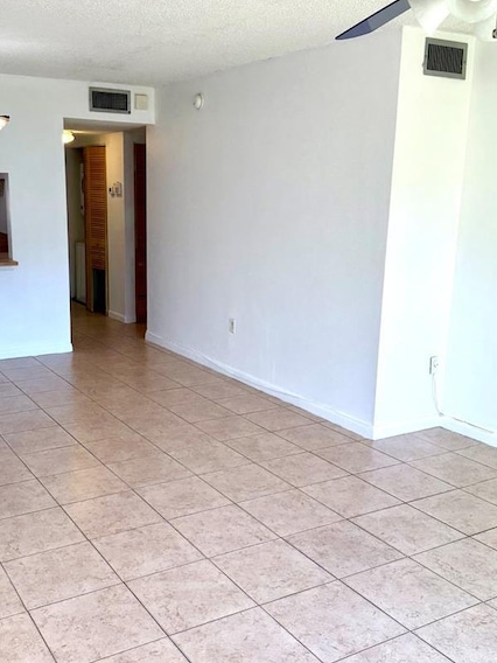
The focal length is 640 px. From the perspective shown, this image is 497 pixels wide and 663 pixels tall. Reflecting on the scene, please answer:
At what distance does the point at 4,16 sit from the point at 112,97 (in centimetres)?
235

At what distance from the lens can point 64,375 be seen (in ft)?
17.2

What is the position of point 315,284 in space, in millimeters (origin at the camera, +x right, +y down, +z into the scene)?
(442, -314, 4350)

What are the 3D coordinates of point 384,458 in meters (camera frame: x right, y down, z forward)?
(0.78, 0.74, 3.80)

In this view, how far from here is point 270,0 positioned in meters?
3.08

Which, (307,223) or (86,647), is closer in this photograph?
(86,647)

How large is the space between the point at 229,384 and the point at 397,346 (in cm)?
157

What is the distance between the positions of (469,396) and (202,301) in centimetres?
239

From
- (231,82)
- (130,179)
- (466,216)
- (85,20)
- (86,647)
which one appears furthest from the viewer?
(130,179)

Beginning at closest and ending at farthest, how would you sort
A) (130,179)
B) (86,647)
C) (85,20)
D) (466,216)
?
1. (86,647)
2. (85,20)
3. (466,216)
4. (130,179)

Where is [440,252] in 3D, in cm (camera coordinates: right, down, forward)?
(118, -48, 408)

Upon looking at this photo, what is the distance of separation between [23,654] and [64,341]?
4166mm

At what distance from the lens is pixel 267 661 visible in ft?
6.88

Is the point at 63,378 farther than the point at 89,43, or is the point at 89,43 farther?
the point at 63,378

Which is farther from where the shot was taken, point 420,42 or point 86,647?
point 420,42

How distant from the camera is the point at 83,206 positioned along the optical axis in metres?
8.12

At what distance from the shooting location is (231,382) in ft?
17.1

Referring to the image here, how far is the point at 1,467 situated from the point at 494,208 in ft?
10.4

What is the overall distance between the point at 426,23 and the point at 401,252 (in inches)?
79.8

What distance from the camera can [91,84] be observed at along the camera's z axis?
5544mm

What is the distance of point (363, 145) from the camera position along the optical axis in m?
3.88

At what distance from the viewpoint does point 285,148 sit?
4458mm

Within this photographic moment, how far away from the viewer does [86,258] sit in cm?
807
